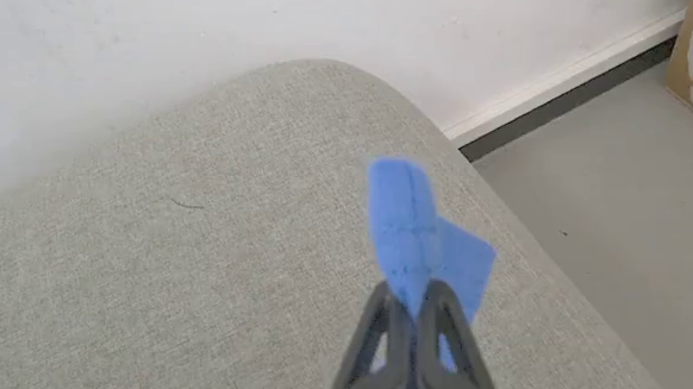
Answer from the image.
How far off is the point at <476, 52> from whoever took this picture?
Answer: About 64.1 centimeters
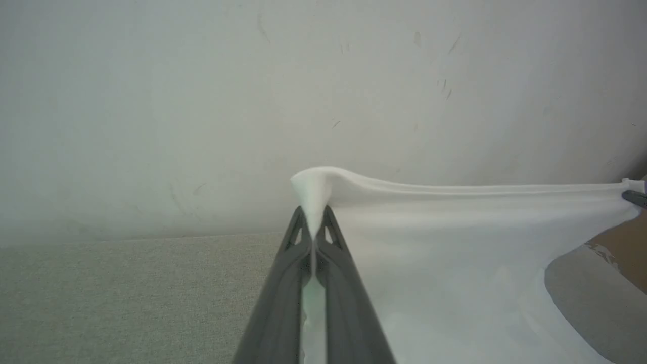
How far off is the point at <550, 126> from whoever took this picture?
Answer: About 47.2 centimeters
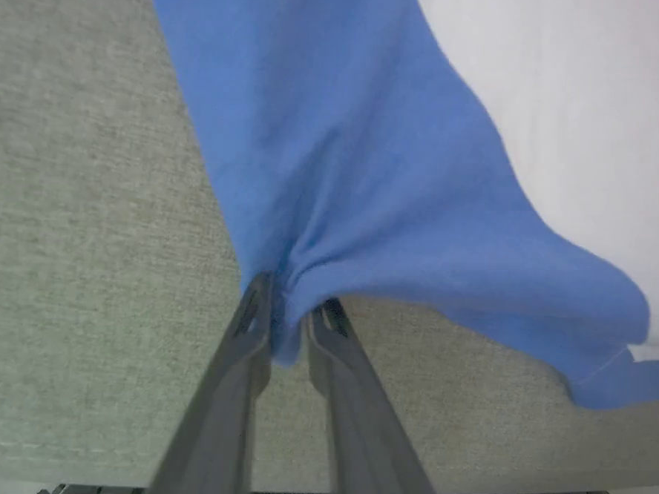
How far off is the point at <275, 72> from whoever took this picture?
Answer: About 10.4 centimeters
